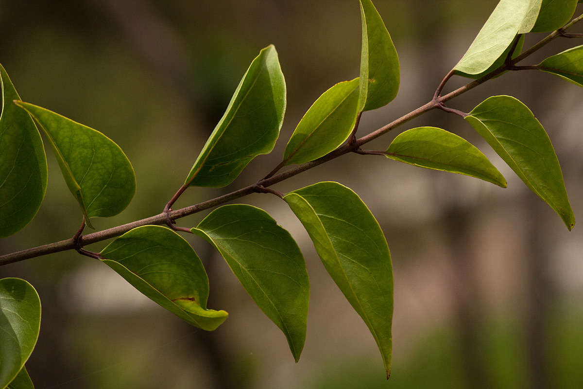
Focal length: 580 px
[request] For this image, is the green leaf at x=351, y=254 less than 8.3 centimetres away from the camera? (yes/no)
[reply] no
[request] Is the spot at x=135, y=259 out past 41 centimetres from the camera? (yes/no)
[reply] no
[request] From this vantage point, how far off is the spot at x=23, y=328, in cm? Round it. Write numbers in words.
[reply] seventeen centimetres
